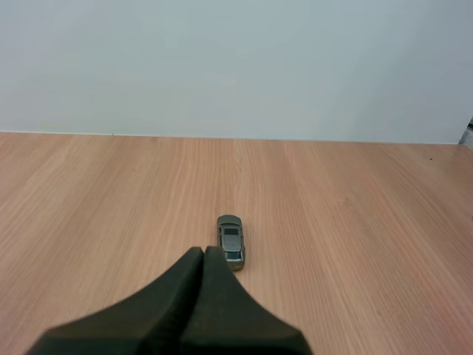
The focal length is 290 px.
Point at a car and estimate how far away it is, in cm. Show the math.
Location: (230, 239)
Endpoints: (217, 244), (243, 241)
Apparent size = sqrt((243 - 217)^2 + (244 - 241)^2) = 26 px
Actual size: about 2.5 cm
Depth = focal length * actual size / apparent size = 290 * 2.5 / 26 = 27.9 cm
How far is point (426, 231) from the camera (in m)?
0.324
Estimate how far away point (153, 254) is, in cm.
28.1
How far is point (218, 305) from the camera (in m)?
0.067
